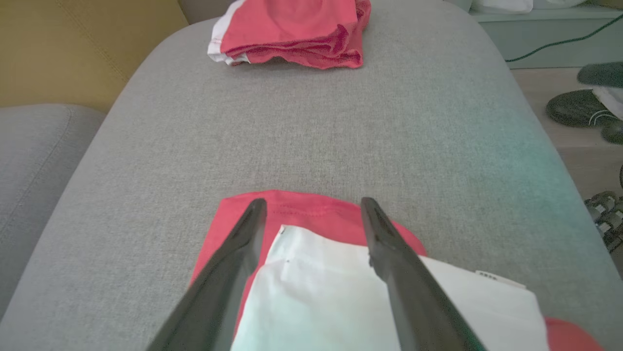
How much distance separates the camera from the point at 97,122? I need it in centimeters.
Maybe 40.1 cm.
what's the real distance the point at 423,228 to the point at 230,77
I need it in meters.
0.251 m or so.
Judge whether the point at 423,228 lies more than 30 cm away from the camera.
no
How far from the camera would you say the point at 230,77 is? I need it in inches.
10.6 in from the camera.
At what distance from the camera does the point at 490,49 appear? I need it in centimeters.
The camera is 27.1 cm from the point at 490,49.
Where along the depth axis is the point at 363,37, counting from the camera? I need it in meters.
Somewhere near 0.285 m.
